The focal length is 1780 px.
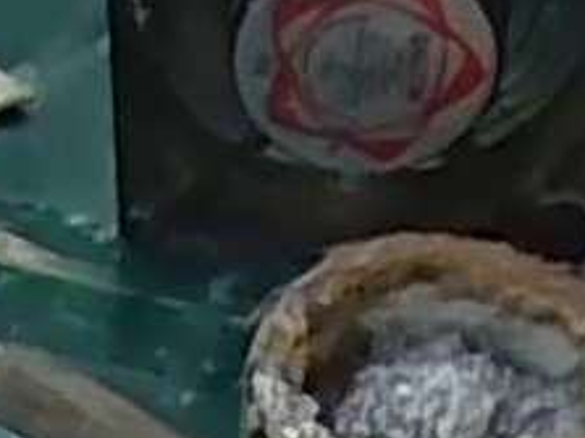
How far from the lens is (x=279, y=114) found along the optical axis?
0.429 meters

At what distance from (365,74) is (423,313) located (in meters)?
0.057

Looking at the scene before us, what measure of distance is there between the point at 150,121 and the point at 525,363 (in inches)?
4.26

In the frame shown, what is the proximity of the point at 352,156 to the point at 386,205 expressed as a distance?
2.7cm

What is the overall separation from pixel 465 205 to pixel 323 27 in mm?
64

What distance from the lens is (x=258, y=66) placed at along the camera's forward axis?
0.421 meters

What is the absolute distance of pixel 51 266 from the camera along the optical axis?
45.0 cm

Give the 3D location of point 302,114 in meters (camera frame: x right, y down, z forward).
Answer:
(0.002, -0.025, 0.427)

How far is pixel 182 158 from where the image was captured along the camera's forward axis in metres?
0.442

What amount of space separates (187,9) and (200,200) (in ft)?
0.155

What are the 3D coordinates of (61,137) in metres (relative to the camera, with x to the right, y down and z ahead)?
(-0.064, -0.022, 0.494)

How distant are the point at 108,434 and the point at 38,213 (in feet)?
0.956

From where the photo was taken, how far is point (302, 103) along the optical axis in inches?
16.74

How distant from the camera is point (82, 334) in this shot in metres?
0.429

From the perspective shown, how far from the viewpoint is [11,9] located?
0.533 metres

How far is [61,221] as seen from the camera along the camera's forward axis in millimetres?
464

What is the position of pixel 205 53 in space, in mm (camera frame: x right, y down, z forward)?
(-22, -41, 451)

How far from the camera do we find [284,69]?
1.378 feet
